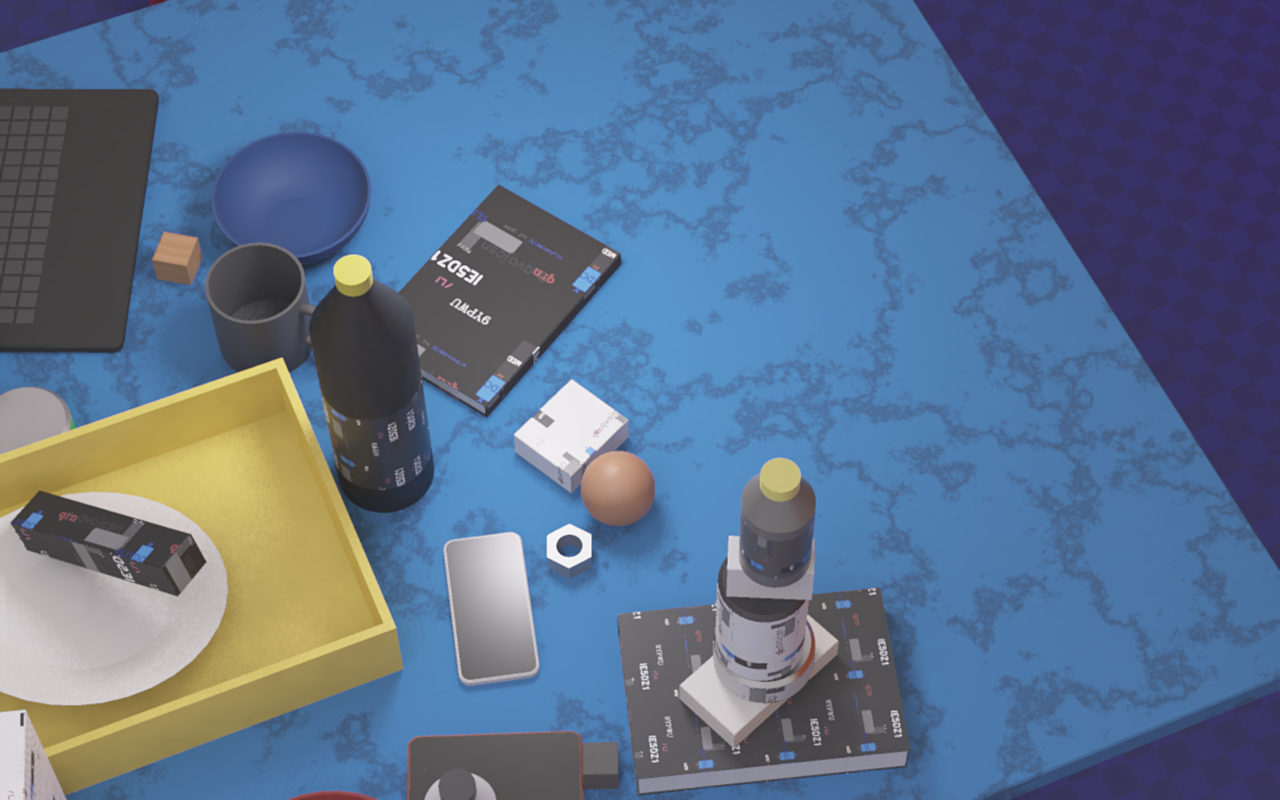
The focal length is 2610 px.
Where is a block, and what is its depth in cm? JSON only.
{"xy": [600, 765], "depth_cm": 218.0}
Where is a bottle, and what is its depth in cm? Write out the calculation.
Position in the image: (777, 525)
Edges: (740, 520), (813, 525)
Apparent size = sqrt((813 - 740)^2 + (525 - 520)^2) = 73 px
True size: about 5.5 cm
Distance from the camera = focal length * true size / apparent size = 2610 * 5.5 / 73 = 196.6 cm
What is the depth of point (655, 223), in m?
2.528
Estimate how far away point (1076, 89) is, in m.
3.618
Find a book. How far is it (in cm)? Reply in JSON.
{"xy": [501, 296], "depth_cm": 245.9}
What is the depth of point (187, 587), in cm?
228.3
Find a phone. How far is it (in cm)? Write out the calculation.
Position in the image: (491, 609)
Edges: (452, 614), (529, 603)
Apparent size = sqrt((529 - 452)^2 + (614 - 603)^2) = 78 px
True size: about 6.8 cm
Distance from the camera = focal length * true size / apparent size = 2610 * 6.8 / 78 = 227.5 cm
